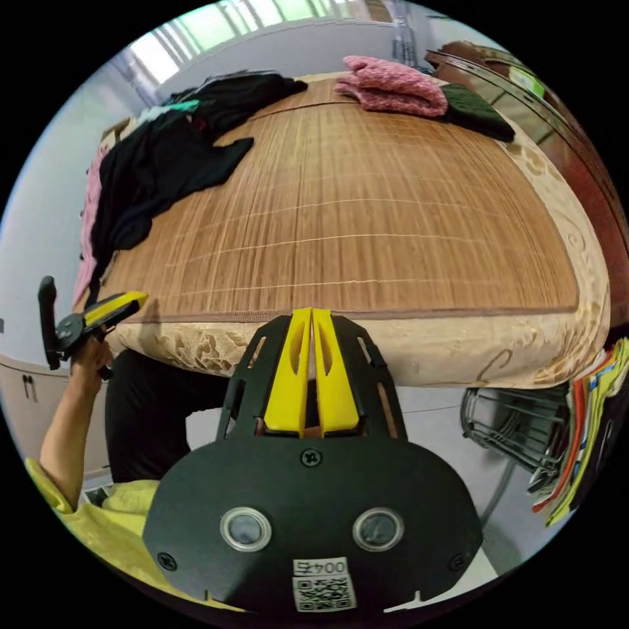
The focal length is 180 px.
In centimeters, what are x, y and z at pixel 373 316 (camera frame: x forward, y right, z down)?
(17.1, 5.8, -0.2)

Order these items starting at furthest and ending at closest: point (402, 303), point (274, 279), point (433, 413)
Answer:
point (433, 413), point (274, 279), point (402, 303)

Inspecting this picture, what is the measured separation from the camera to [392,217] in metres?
0.191

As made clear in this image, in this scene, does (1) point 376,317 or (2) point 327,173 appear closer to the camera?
(1) point 376,317

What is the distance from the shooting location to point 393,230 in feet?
0.612

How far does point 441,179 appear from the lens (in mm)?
192

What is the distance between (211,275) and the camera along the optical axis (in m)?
0.221

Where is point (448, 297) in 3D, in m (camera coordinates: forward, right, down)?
(0.160, 0.142, -0.022)

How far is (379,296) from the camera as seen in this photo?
0.174 metres

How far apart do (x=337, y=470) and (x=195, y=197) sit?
455 millimetres

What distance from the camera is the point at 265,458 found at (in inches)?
1.72

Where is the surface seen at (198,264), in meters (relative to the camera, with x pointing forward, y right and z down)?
(0.231, -0.169, -0.078)

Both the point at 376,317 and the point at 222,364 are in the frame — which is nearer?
the point at 376,317

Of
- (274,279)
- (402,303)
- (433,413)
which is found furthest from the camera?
(433,413)

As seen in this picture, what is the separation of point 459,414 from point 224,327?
0.839 metres

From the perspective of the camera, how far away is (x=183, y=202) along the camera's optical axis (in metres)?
0.291

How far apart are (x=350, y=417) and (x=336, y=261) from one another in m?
0.163

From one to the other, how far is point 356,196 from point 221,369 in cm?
29.3

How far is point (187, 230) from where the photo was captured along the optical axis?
25.9 centimetres

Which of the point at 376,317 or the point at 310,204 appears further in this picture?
the point at 310,204

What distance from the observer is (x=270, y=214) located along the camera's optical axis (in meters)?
0.227

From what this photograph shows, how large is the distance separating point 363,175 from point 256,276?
0.213 metres

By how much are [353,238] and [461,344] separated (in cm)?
16.5
